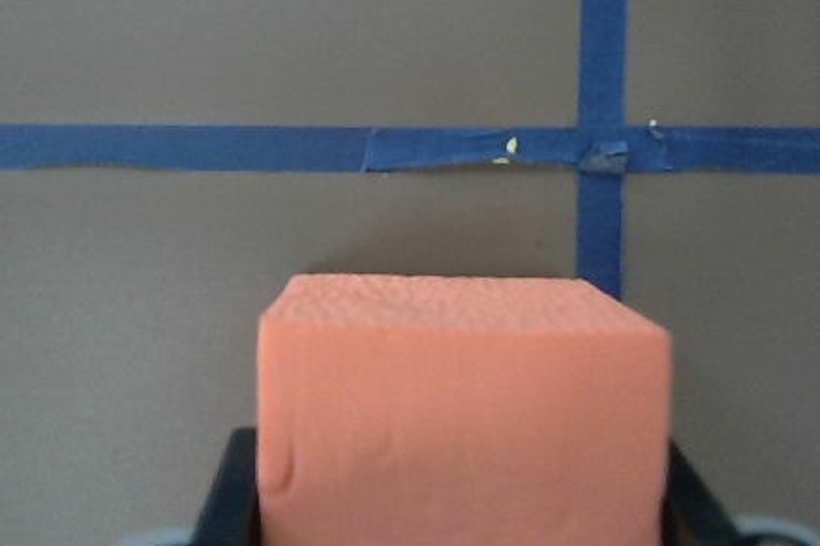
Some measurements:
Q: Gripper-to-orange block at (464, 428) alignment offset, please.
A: right 0.1 centimetres, up 2.1 centimetres
